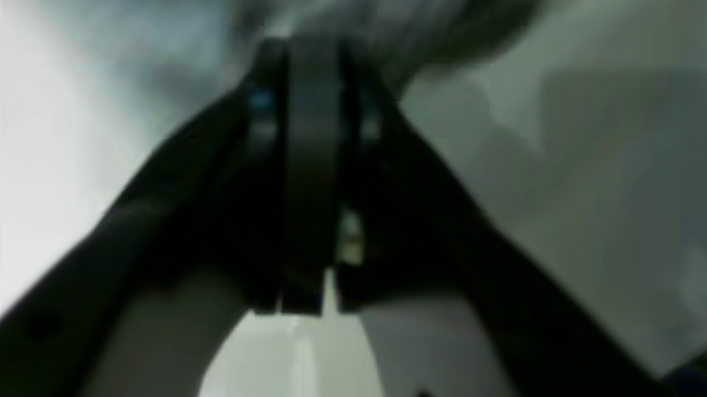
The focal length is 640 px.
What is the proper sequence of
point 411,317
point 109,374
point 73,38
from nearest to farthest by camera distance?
1. point 109,374
2. point 411,317
3. point 73,38

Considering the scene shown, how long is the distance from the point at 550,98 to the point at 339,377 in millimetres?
90

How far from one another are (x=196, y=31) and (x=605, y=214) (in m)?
0.114

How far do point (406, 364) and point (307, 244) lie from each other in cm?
2.3

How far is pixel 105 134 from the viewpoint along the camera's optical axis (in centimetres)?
15.1

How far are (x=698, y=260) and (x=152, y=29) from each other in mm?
152

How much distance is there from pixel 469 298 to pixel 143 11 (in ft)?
0.351

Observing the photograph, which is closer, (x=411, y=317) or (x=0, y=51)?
(x=411, y=317)

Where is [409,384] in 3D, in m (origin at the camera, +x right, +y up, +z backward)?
(0.007, -0.025, -0.092)

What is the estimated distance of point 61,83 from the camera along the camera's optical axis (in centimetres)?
14.7

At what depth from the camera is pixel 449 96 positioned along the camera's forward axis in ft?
0.512

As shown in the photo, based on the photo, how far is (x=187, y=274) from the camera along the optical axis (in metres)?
0.081

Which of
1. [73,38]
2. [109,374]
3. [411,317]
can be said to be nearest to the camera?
[109,374]

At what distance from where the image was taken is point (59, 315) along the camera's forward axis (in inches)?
2.51

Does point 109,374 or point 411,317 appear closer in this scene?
point 109,374

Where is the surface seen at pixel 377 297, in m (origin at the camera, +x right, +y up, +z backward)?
(0.003, -0.015, -0.100)

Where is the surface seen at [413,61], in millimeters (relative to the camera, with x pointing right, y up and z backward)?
(14, 32, -149)

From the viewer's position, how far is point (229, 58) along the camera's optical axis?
0.143 meters

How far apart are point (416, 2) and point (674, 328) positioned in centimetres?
11.2

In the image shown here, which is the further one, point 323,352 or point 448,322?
point 323,352

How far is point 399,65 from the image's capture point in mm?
148

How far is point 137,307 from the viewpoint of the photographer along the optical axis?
0.223 feet

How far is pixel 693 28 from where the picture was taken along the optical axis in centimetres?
16.4
